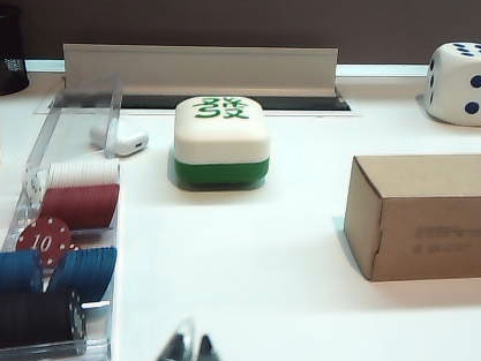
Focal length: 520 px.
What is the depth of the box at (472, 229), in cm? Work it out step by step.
Actual size ~ 9.1 cm
Endpoints: (471, 153), (473, 277)
Size in pixels = sqrt((473 - 471)**2 + (277 - 153)**2) = 124 px
Depth = focal length * actual size / size in pixels = 520 * 9.1 / 124 = 38.2 cm
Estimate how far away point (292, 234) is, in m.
0.416
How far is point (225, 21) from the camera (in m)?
0.715
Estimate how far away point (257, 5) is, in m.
0.707
